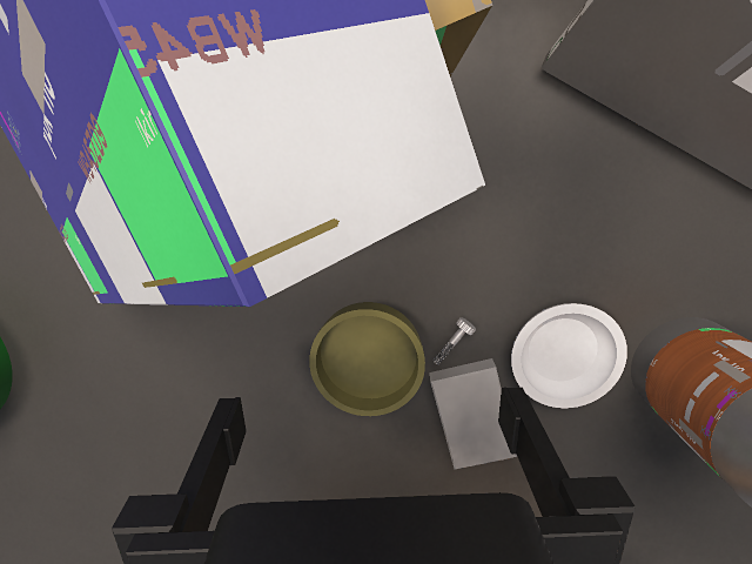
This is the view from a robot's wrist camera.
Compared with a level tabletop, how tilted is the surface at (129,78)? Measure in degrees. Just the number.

47

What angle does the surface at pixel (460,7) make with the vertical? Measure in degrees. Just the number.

90

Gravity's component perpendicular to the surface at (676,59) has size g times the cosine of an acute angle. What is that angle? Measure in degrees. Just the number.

54

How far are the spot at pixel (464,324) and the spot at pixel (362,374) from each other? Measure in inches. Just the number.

2

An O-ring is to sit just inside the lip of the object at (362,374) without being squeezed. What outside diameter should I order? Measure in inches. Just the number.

2

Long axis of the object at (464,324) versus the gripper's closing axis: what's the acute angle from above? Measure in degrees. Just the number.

53

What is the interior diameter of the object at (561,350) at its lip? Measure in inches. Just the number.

2

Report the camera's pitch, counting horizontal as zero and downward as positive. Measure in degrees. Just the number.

75

